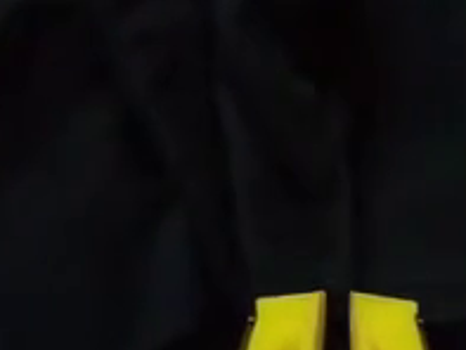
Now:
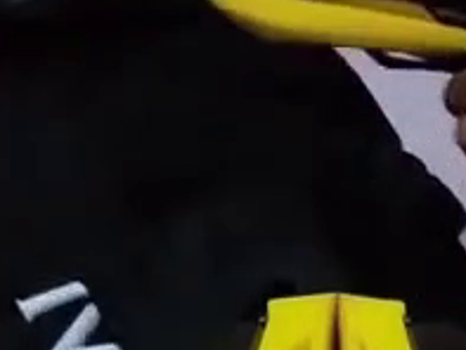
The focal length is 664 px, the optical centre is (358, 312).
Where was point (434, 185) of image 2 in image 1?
out of view
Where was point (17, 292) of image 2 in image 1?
out of view
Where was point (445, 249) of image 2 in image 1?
out of view
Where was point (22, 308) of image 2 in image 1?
out of view
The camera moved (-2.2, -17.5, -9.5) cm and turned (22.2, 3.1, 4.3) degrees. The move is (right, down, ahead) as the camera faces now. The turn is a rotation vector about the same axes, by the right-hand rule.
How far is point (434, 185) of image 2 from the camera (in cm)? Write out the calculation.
Match in image 1: out of view, so can't triangulate
Depth ≈ 47.0 cm
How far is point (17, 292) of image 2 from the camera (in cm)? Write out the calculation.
Match in image 1: out of view, so can't triangulate
Depth ≈ 27.6 cm
